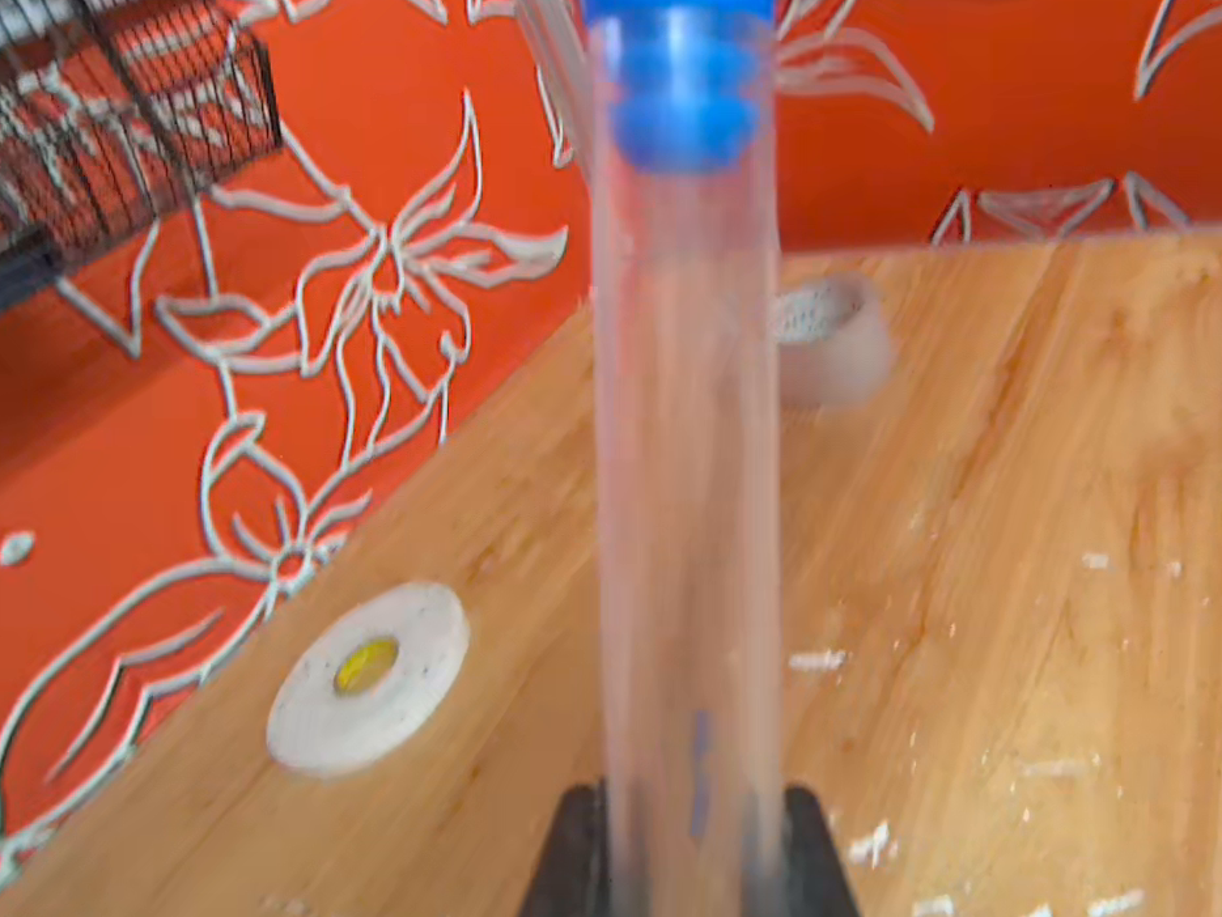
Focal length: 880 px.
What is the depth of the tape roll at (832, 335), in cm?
63.0
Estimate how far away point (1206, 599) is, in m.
0.381
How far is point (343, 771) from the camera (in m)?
0.480
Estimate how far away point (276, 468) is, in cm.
67.5
